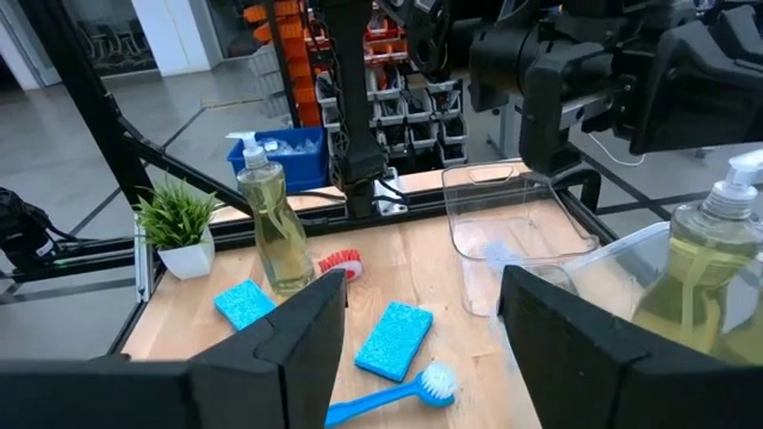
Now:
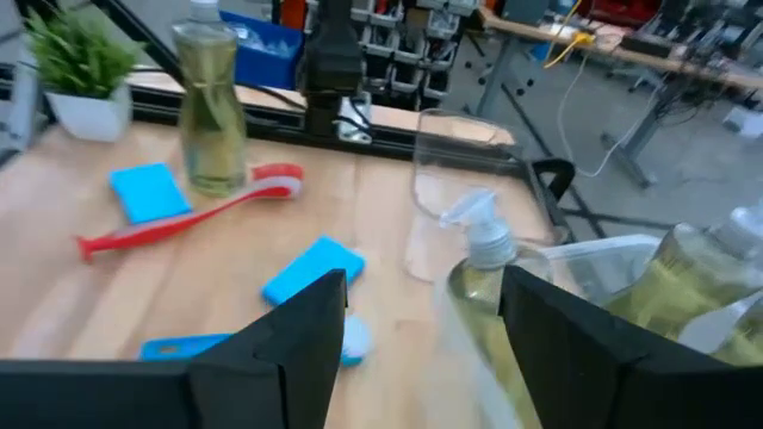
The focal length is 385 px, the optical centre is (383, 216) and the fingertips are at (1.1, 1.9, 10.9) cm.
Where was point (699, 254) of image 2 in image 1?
[704, 227]
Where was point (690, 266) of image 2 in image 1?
[702, 239]
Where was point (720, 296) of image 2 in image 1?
[740, 255]
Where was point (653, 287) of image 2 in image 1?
[684, 263]
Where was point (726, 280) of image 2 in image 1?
[737, 242]
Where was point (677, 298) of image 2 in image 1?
[707, 266]
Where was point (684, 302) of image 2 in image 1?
[714, 268]
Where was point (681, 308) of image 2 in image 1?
[714, 273]
